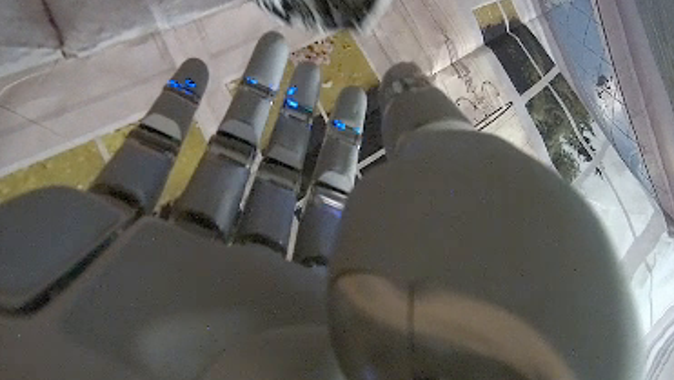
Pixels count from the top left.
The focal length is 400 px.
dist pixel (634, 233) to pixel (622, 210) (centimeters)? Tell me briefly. Estimated: 3.6 cm.
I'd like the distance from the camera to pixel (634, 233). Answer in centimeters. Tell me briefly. The depth is 59.4 cm.
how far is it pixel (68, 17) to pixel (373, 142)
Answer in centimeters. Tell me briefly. Around 28.6 cm, point to point.
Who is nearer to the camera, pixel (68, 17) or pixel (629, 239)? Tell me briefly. Pixel (68, 17) is nearer.
